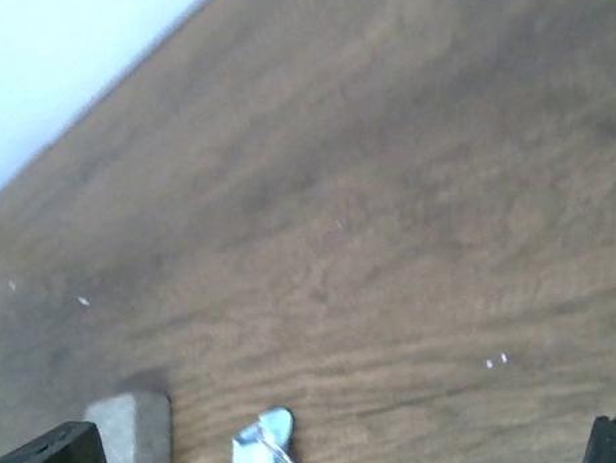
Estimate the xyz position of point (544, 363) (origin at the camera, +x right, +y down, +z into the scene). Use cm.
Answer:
(10.9, 6.1, 23.2)

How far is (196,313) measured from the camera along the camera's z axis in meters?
0.405

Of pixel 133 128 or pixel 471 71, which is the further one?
pixel 133 128

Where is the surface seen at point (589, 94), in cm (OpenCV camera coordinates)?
(13.8, -6.7, 25.2)

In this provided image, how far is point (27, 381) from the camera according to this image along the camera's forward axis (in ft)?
1.837

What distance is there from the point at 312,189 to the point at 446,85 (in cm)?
10.9

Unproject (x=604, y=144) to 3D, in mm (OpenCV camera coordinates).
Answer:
(140, -41, 241)

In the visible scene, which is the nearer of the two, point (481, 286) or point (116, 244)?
point (481, 286)

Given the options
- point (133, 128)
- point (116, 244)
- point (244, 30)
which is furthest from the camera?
point (133, 128)

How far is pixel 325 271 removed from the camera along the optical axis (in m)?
0.332

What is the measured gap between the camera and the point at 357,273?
1.033ft

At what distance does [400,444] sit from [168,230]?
0.915ft

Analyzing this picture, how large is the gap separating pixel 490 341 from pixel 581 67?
0.472 ft

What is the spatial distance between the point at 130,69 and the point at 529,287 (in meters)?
0.497

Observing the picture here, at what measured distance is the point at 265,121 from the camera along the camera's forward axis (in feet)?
1.347

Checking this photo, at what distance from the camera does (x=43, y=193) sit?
0.654 metres

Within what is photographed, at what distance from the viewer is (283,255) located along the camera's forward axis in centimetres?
36.0

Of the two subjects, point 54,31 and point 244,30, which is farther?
point 54,31

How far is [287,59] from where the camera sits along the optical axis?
0.411 meters

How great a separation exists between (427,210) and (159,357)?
0.829 feet

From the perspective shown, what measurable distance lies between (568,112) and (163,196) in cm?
34.1

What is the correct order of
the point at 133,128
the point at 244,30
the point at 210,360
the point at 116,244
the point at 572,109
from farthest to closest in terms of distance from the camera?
the point at 133,128 → the point at 116,244 → the point at 244,30 → the point at 210,360 → the point at 572,109

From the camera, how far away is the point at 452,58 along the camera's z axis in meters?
0.311
